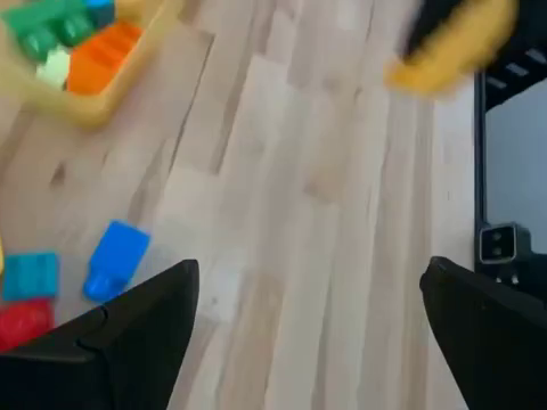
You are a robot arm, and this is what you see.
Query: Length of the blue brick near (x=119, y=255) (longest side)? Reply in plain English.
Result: It's 0.060 m long.
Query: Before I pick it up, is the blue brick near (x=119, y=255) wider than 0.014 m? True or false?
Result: true
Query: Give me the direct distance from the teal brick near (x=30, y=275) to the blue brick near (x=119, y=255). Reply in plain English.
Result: Roughly 0.061 m.
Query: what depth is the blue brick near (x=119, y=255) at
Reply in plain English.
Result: I'd say 0.275 m.
